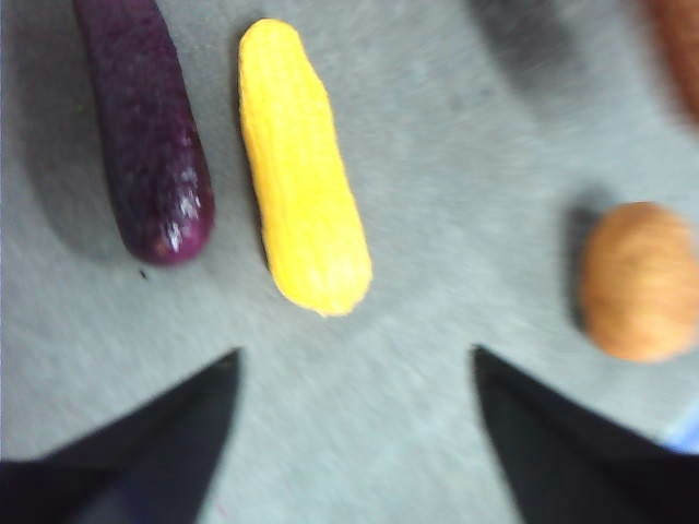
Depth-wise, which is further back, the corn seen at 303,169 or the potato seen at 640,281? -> the potato
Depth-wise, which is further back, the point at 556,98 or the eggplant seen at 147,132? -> the point at 556,98
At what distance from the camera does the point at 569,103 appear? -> Roughly 32.6 cm.
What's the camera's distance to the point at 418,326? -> The point at 418,326 sits about 27.3 cm away.
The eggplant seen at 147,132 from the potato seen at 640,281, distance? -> About 25.7 cm.
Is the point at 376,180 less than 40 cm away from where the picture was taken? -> yes
